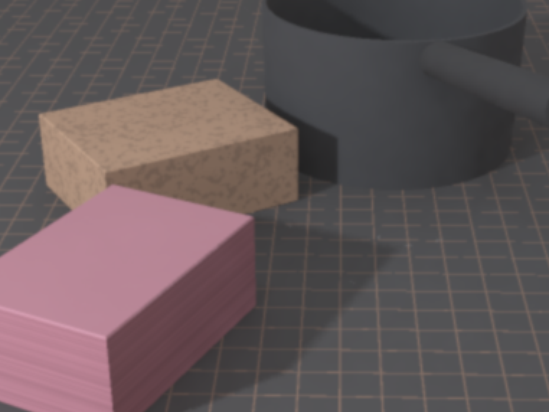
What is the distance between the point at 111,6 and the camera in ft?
3.490

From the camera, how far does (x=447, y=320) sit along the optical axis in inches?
22.32

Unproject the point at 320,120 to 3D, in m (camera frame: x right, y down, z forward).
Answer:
(0.028, -0.052, 0.700)

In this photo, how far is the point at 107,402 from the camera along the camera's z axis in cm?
47.7

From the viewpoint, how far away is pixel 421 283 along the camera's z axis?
60.1 centimetres

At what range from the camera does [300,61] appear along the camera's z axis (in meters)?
0.693

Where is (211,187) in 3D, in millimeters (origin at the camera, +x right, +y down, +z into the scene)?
(-36, -10, 656)

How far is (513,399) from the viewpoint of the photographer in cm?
50.6

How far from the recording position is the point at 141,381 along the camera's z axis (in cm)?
49.4

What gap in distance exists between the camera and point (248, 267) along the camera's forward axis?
0.565 meters

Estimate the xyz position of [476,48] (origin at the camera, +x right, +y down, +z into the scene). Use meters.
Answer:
(0.119, -0.093, 0.674)

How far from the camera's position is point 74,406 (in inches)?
19.23
